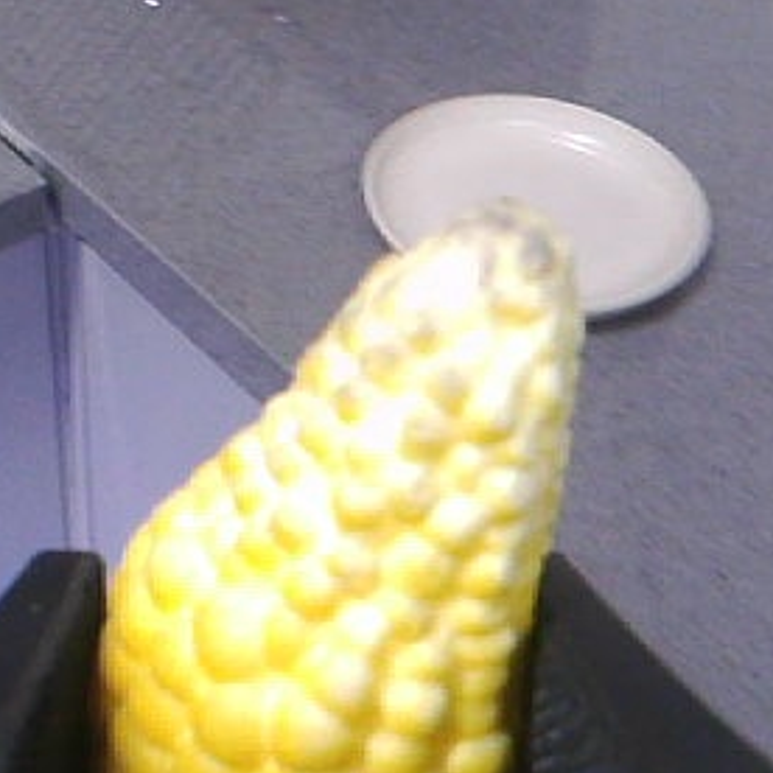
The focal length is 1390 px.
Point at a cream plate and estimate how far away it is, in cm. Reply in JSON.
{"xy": [625, 200], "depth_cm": 84.7}
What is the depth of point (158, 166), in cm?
85.6
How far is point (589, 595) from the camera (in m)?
0.110
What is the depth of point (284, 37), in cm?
97.1
